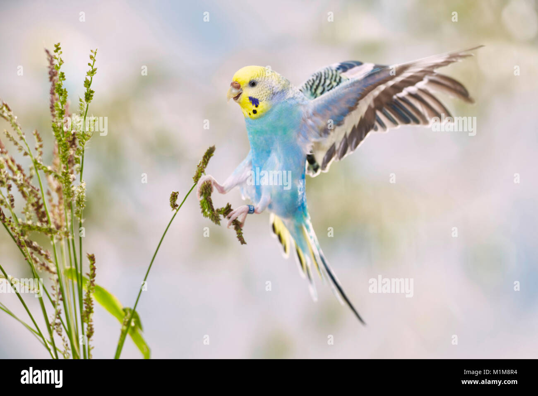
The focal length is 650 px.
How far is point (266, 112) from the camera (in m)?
0.452
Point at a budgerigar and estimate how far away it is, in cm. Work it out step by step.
Position in the image: (323, 137)
Opposite edges: (228, 223), (473, 49)
Span in the image = √((473 − 228)² + (223 − 49)²) = 301 px
True span ≈ 21.2 cm
Depth = focal length × true span / span in the image = 650 × 21.2 / 301 = 45.8 cm
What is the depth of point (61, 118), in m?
0.354
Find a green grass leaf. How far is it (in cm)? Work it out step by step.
Position in the image: (115, 310)
Opposite edges: (73, 268), (148, 358)
Span in the image = √((148 − 73)² + (358 − 268)²) = 117 px
True span ≈ 7.5 cm
Depth = focal length × true span / span in the image = 650 × 7.5 / 117 = 41.7 cm
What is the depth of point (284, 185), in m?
0.456
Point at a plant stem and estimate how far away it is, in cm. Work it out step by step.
Position in the image: (145, 278)
Opposite edges: (114, 358), (195, 183)
Span in the image = √((195 − 114)² + (358 − 183)²) = 193 px
True span ≈ 11.5 cm
Depth = focal length × true span / span in the image = 650 × 11.5 / 193 = 38.7 cm
